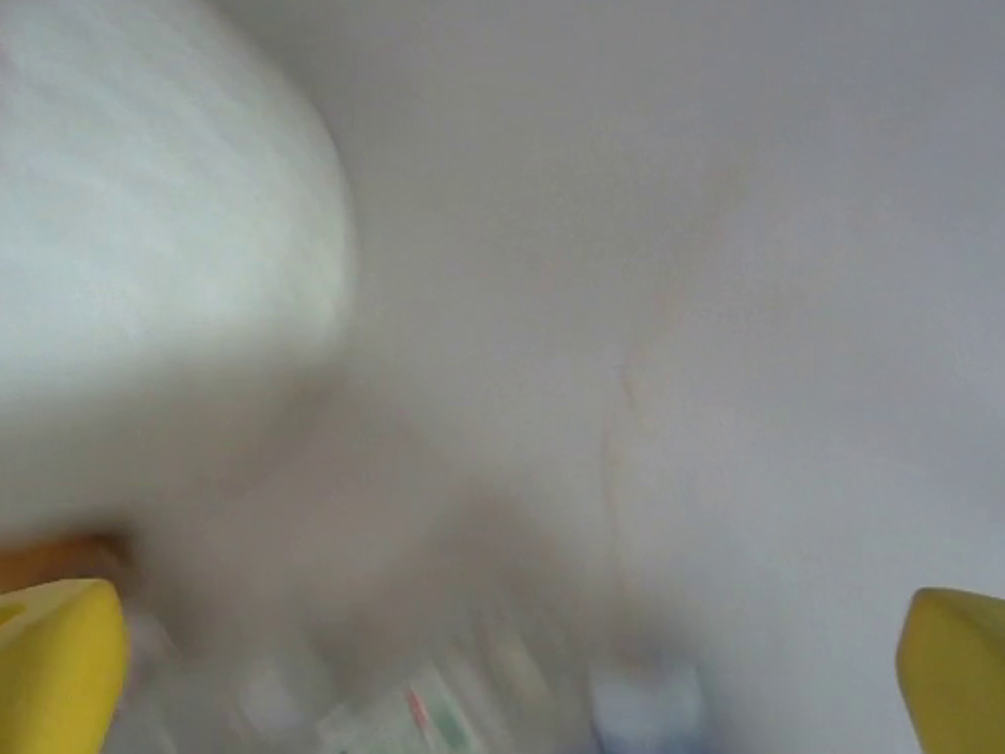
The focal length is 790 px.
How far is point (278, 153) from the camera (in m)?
0.284
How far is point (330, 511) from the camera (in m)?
0.312
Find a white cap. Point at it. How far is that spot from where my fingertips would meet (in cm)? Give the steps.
Where the fingertips would meet: pixel (516, 624), depth ≈ 9.4 cm
White cap: pixel (644, 702), depth ≈ 26.6 cm
Ahead = object depth - fingertip depth = 26.6 - 9.4 = 17.2 cm
Right of the fingertips ≈ 4.6 cm
Down from the fingertips ≈ 8.8 cm
Straight-line distance = √(ahead² + right² + down²) = √(17.2² + 4.6² + 8.8²) = 19.9 cm
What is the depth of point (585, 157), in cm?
29.6
